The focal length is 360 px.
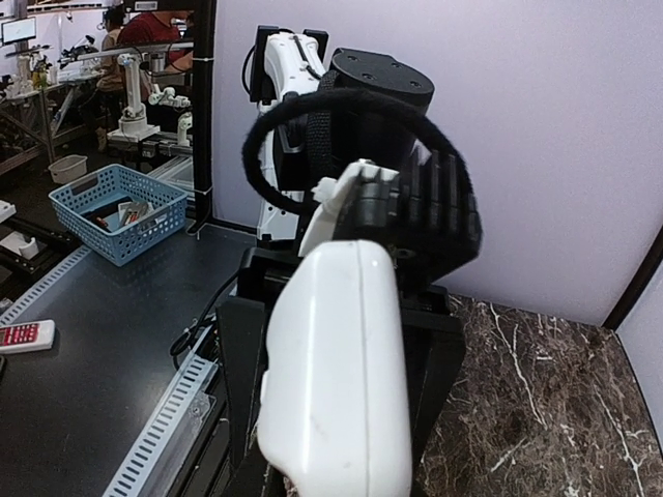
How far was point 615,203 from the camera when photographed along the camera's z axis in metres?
0.54

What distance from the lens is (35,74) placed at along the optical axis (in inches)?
80.43

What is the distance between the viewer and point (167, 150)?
42.54 inches

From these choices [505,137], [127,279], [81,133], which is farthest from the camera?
[81,133]

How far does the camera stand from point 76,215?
59.9 cm

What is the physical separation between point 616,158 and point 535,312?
388 millimetres

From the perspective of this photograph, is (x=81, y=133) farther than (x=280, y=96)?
Yes

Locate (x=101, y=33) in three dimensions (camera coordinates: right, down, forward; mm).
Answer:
(-2397, -2340, 2838)

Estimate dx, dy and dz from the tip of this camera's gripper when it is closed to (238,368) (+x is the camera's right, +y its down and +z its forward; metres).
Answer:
(-0.032, -0.007, 0.033)

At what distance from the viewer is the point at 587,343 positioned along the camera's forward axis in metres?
0.58

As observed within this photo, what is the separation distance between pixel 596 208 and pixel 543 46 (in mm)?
334

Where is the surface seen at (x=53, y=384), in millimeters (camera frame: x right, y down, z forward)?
(-382, 192, 379)

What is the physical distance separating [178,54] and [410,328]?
88.5 centimetres

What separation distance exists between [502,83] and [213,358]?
63.6cm

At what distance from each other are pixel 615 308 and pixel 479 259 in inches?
16.03

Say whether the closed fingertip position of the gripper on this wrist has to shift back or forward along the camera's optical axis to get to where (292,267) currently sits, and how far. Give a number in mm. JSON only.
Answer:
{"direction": "forward", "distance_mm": 66}

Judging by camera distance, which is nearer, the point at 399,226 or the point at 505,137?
the point at 399,226

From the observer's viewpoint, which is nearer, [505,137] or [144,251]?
[505,137]

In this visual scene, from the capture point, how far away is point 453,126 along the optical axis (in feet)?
1.84

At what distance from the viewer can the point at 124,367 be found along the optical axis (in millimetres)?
437

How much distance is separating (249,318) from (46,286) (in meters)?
0.63

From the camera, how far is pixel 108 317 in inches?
19.88

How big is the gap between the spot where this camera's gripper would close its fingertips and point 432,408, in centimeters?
6.4

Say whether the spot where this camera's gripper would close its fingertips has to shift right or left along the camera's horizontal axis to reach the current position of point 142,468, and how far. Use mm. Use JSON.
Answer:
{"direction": "left", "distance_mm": 210}

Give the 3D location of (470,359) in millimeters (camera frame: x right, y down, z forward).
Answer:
(247, 183, 536)

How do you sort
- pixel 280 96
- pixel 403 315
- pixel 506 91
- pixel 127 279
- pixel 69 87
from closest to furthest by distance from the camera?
pixel 403 315
pixel 280 96
pixel 506 91
pixel 127 279
pixel 69 87

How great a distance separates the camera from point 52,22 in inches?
88.69
